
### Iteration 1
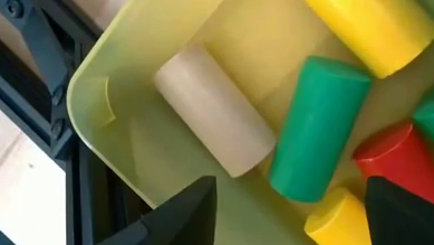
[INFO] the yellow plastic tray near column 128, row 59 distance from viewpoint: 151 mm
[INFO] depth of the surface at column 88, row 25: 198 mm
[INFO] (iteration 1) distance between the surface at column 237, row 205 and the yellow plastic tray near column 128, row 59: 85 mm

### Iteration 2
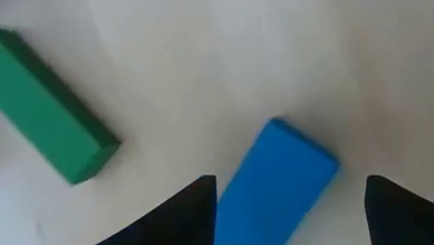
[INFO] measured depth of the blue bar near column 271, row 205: 131 mm

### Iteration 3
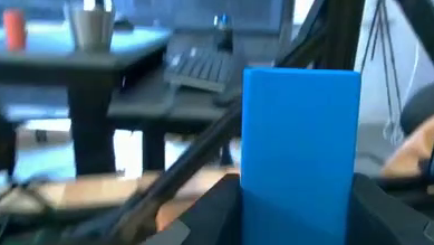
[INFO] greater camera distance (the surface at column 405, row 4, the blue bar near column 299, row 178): the surface at column 405, row 4
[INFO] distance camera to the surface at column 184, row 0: 2940 mm

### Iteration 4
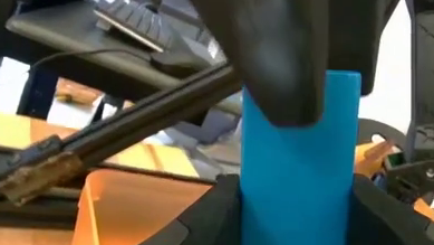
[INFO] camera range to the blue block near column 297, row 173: 93 mm

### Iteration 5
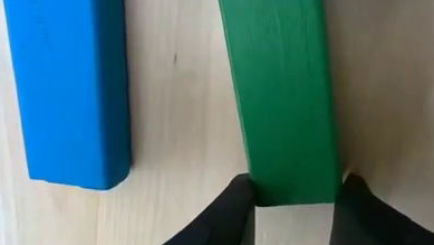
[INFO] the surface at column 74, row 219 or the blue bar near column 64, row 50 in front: the blue bar near column 64, row 50
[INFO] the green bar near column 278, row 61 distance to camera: 85 mm
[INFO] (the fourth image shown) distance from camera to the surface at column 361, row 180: 97 mm
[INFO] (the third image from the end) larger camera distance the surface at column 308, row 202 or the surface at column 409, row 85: the surface at column 409, row 85
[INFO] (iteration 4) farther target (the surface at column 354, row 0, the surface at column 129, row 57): the surface at column 129, row 57
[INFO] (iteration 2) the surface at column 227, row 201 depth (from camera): 136 mm
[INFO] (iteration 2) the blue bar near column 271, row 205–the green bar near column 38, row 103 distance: 104 mm
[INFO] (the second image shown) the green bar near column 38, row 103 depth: 156 mm
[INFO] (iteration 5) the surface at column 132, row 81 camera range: 108 mm
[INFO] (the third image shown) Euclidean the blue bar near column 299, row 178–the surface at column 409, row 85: 3535 mm
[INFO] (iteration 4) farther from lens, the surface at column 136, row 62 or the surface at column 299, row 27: the surface at column 136, row 62
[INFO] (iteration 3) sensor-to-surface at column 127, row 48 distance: 757 mm
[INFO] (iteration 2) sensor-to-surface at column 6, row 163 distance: 182 mm
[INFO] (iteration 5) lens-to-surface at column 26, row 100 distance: 102 mm
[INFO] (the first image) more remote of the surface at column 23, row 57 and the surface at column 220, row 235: the surface at column 23, row 57
